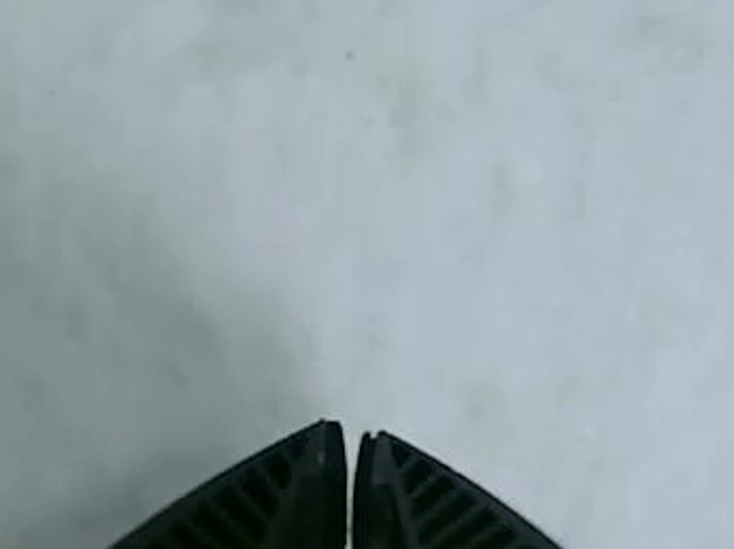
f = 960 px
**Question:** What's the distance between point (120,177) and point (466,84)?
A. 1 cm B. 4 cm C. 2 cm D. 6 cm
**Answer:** D

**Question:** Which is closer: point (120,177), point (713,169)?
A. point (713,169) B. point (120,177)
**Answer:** B

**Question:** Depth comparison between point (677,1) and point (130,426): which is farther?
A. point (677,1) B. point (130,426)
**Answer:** A

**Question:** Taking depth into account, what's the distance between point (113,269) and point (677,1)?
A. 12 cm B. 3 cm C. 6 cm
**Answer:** A

